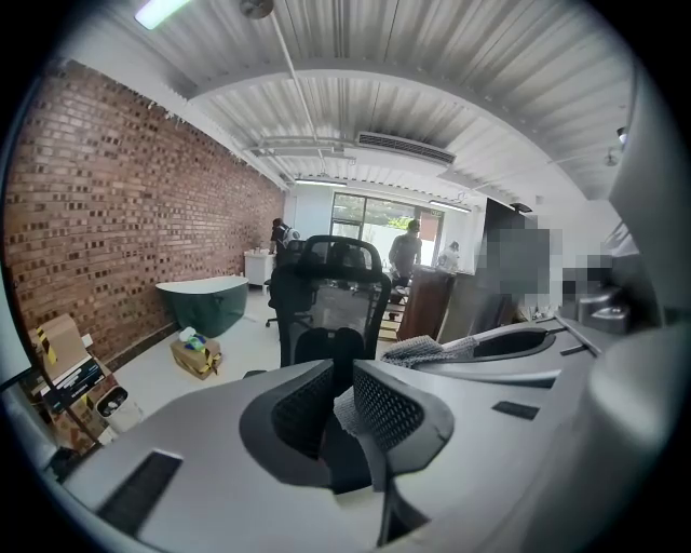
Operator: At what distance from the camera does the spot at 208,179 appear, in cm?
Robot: 152.4 cm
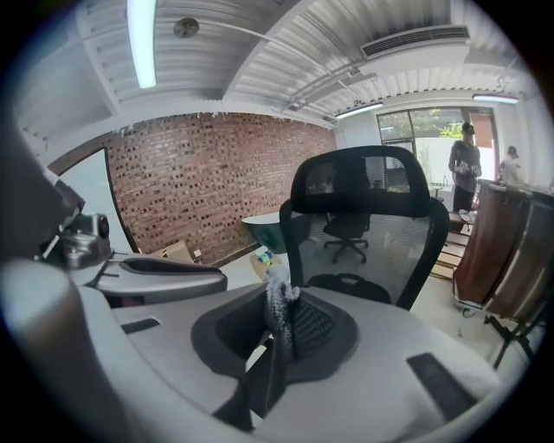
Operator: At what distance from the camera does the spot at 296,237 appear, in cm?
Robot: 44.3 cm
